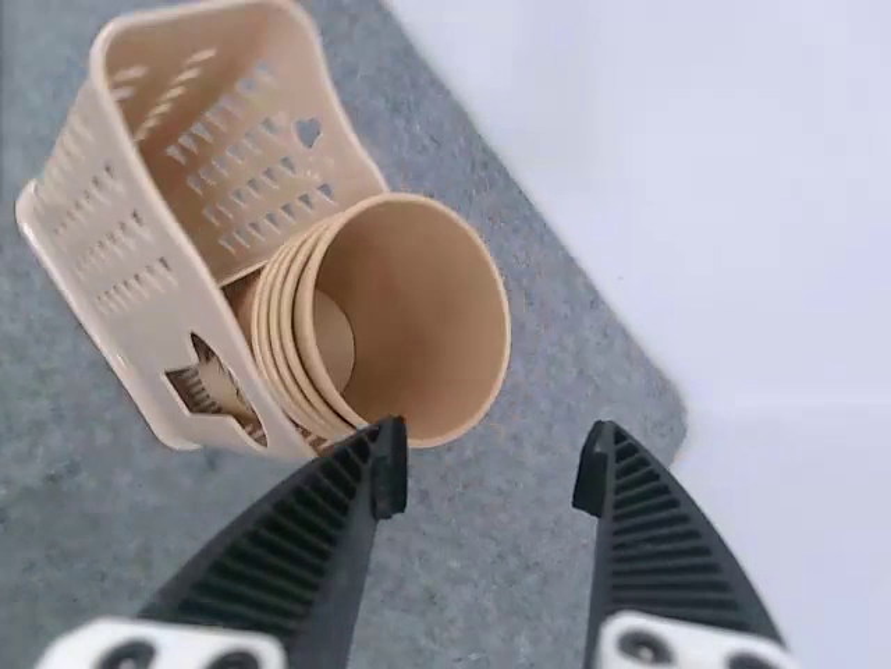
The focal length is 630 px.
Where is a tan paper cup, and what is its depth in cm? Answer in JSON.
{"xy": [409, 272], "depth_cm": 23.0}
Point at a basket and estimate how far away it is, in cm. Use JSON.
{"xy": [205, 145], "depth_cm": 28.7}
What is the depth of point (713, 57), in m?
0.385
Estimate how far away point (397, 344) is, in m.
0.251
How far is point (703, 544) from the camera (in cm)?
9.4
